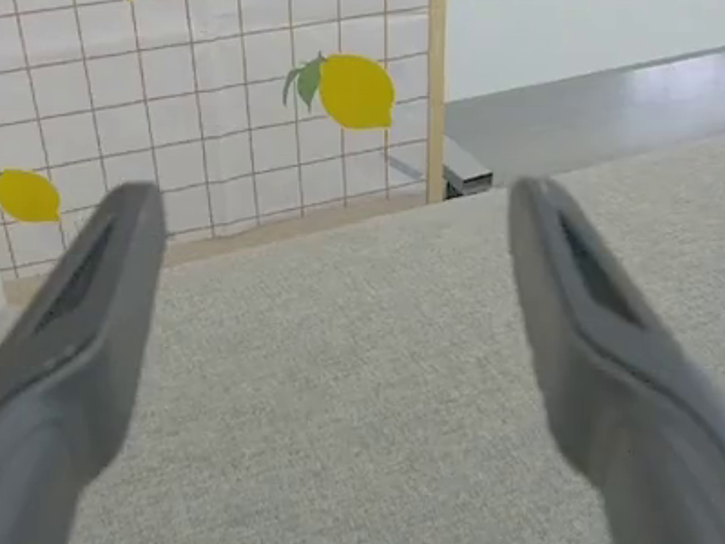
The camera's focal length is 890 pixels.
The real-world distance between the surface at 243,97 and the surface at 345,523 is approximately 64.4 centimetres.
The surface at 345,523 is at a depth of 24.8 centimetres.
The nearer to the camera, of the surface at 515,396 and the surface at 490,223, is the surface at 515,396.
